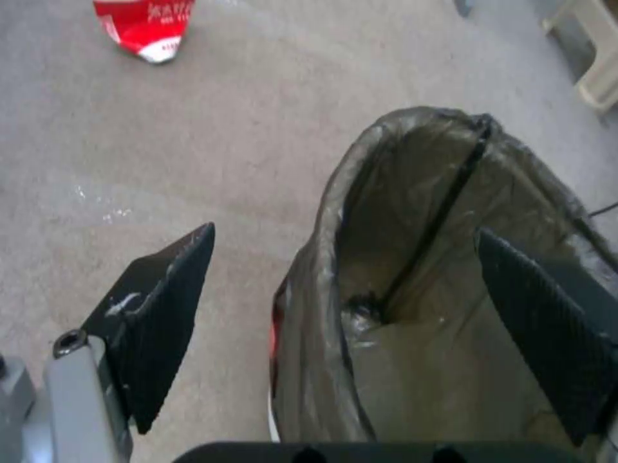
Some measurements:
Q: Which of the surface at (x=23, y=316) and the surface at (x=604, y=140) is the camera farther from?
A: The surface at (x=604, y=140)
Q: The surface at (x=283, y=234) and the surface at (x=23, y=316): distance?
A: 11.3 inches
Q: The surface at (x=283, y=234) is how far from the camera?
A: 17.6 inches
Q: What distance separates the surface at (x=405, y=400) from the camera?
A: 13.6 inches
